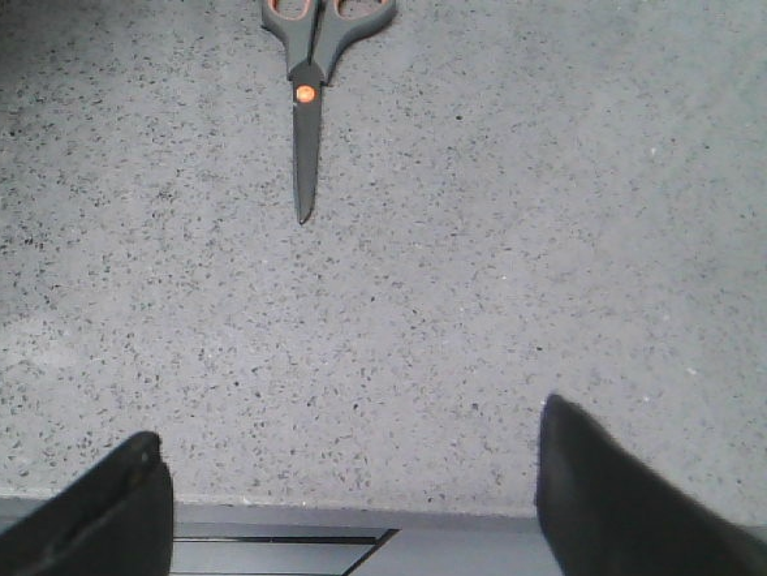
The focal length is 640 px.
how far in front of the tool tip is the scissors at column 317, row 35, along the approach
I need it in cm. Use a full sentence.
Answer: The fingertips would come level with the scissors at column 317, row 35 after a forward move of 31.0 cm.
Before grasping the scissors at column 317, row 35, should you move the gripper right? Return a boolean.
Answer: false
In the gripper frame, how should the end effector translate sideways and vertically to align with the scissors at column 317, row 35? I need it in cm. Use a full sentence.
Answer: In the gripper's frame, pointing the fingers straight at the scissors at column 317, row 35 calls for a shift of 2.3 cm to the left and 8.2 cm up.
